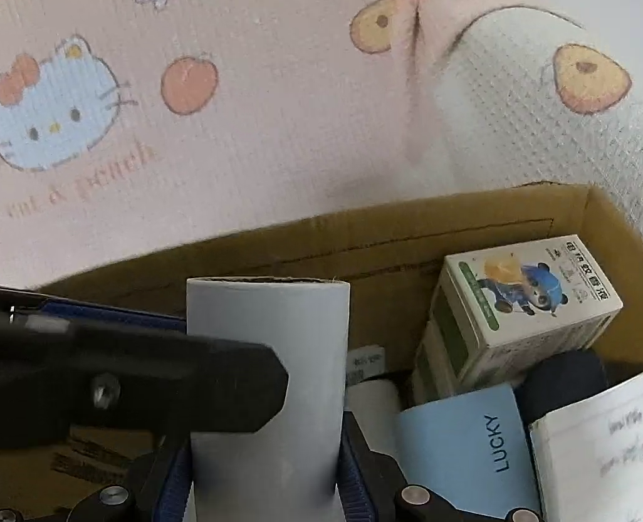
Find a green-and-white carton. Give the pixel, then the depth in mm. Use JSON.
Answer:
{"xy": [522, 304], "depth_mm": 143}

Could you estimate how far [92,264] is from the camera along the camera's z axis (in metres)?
0.403

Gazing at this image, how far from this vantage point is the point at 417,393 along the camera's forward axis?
21.9 centimetres

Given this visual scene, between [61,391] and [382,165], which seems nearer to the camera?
[61,391]

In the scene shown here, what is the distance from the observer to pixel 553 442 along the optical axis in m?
0.114

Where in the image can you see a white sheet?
(616, 487)

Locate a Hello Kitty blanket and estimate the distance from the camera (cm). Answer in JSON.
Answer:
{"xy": [145, 84], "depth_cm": 35.5}

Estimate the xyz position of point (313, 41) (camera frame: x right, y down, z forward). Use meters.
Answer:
(0.001, -0.232, 0.359)

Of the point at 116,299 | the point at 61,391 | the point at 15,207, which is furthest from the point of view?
the point at 15,207

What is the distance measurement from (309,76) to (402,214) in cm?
28.5

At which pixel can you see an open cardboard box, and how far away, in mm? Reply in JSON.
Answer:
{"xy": [385, 237], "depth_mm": 160}

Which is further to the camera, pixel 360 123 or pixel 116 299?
pixel 360 123

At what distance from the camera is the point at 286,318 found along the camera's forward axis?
8.3 cm

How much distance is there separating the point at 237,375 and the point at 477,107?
278mm

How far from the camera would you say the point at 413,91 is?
360 millimetres

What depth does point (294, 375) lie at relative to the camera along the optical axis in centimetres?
8.3

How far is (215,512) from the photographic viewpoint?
0.080 m

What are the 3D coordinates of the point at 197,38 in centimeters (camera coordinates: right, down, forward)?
(-11.6, -23.8, 33.9)

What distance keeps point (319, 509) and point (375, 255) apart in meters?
0.106

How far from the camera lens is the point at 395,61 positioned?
35.8 centimetres

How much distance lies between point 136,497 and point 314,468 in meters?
0.043
